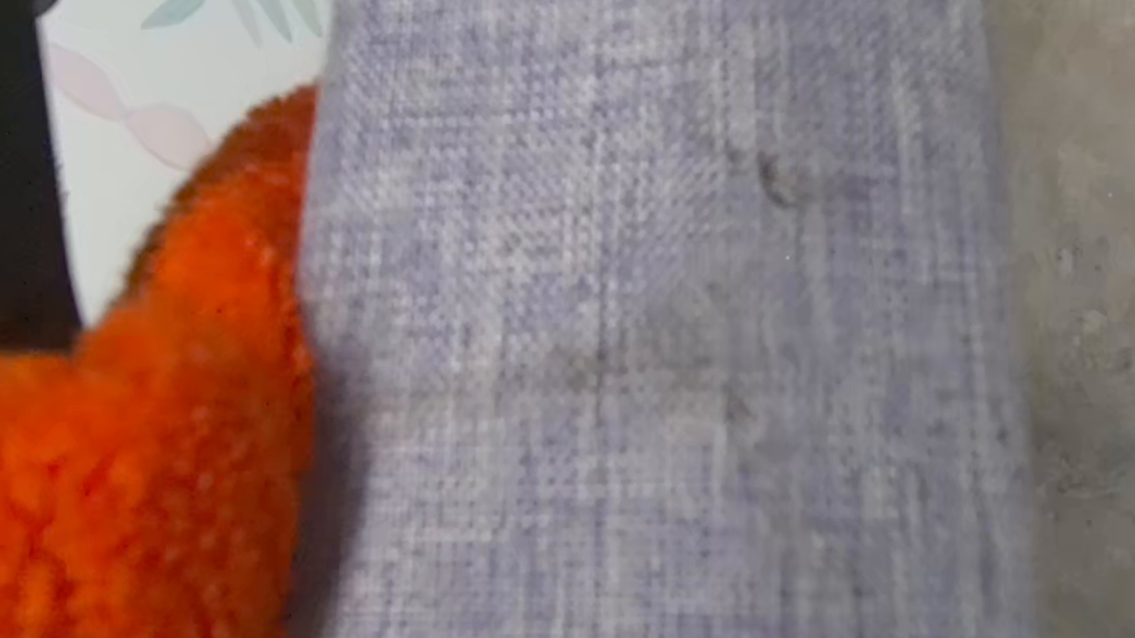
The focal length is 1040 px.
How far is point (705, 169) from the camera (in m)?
0.079
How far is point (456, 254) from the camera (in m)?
0.080
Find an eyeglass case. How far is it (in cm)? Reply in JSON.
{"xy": [672, 246], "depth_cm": 7.8}
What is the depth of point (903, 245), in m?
0.080
